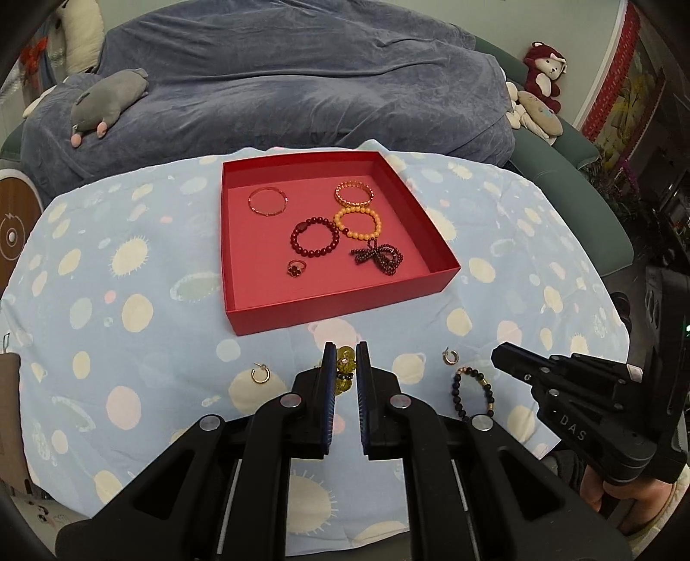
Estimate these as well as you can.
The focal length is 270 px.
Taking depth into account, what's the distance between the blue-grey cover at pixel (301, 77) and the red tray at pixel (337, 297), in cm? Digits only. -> 108.2
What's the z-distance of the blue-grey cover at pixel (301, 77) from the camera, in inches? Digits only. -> 34.0
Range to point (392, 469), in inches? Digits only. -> 7.5
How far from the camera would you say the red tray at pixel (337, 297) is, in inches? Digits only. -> 9.2
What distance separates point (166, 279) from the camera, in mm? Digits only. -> 258
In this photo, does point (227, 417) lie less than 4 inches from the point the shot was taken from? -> No.
